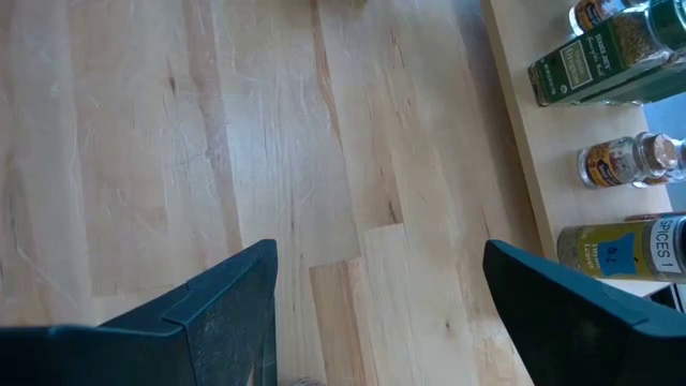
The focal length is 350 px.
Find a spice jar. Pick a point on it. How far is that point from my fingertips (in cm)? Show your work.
Where the fingertips would meet: pixel (382, 252), depth ≈ 10.9 cm
Spice jar: pixel (617, 162), depth ≈ 29.5 cm
Ahead = object depth − fingertip depth = 29.5 − 10.9 = 18.6 cm
Right of the fingertips ≈ 22.1 cm
Down from the fingertips ≈ -4.5 cm
Distance = √(ahead² + right² + down²) = √(18.6² + 22.1² + (-4.5)²) = 29.2 cm
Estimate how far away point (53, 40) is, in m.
0.214
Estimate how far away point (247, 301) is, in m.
0.082
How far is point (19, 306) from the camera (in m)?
0.186
